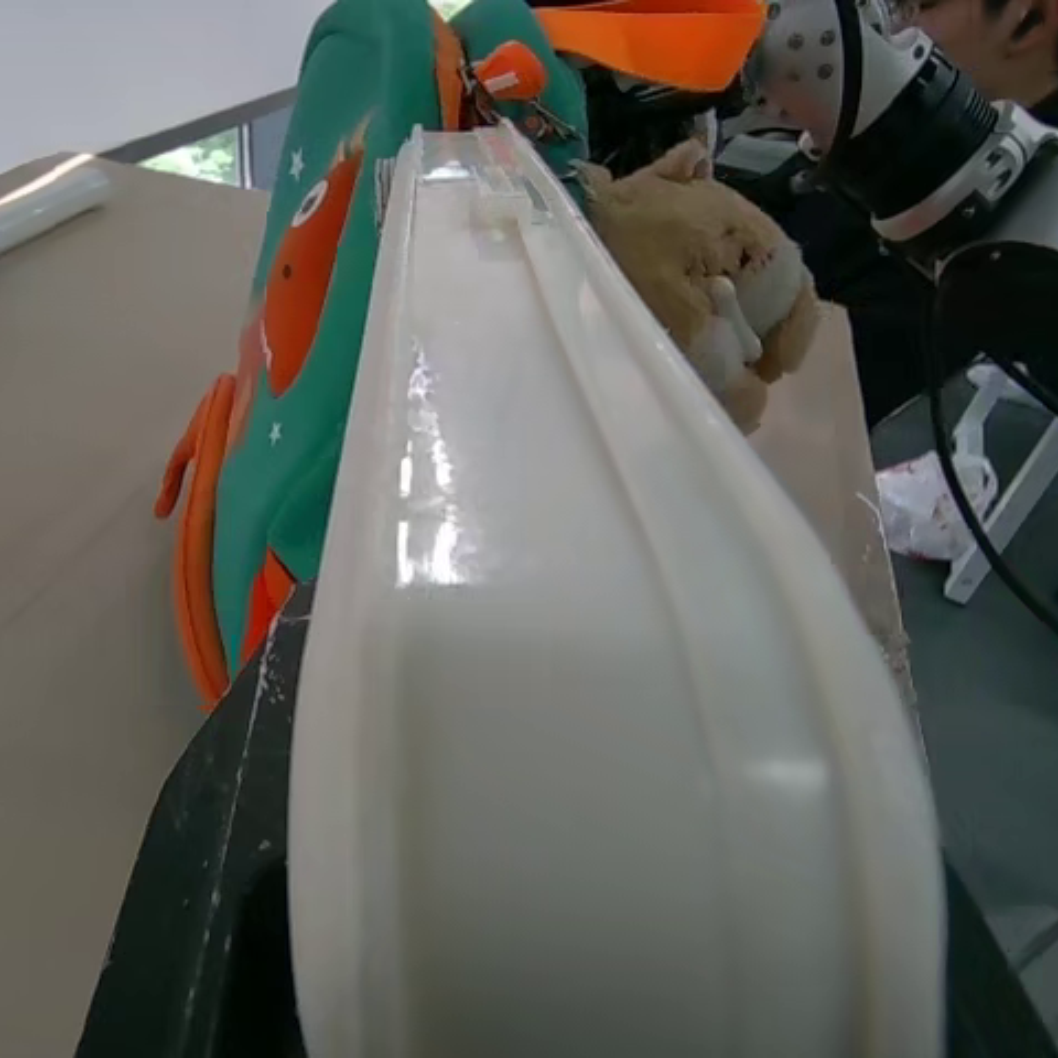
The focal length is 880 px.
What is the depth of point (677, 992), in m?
0.062
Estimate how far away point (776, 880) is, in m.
0.065
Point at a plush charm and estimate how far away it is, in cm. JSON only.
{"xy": [713, 265], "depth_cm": 22.2}
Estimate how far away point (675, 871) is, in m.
0.065
